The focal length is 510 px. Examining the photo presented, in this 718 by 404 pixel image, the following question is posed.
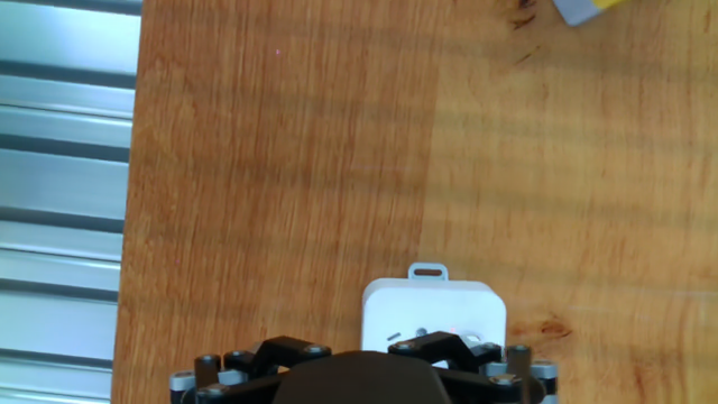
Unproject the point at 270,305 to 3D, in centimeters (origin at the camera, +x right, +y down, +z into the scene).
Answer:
(-5.2, 5.5, 28.6)

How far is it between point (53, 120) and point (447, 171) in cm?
21.9

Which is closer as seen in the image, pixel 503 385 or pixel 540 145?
pixel 503 385

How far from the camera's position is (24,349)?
286mm

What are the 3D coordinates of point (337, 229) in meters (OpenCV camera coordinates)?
(-0.015, 0.011, 0.284)

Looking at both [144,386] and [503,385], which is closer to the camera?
[503,385]

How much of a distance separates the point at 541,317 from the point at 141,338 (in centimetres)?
22.6

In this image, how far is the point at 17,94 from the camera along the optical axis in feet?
0.909

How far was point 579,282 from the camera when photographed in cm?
29.0

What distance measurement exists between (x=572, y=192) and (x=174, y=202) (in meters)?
0.222

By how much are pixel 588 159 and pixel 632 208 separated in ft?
0.123

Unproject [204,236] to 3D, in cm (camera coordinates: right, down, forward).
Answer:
(-8.8, 1.5, 28.3)

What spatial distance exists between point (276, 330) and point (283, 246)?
4.8 cm

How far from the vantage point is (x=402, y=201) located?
0.932ft

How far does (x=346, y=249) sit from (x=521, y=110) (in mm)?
124

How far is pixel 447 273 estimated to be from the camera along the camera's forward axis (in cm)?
28.3

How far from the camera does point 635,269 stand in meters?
0.290

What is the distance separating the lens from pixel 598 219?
28.7 cm

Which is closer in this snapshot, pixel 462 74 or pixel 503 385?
pixel 503 385

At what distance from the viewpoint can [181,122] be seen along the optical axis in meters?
0.278

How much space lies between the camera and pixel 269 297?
0.938ft
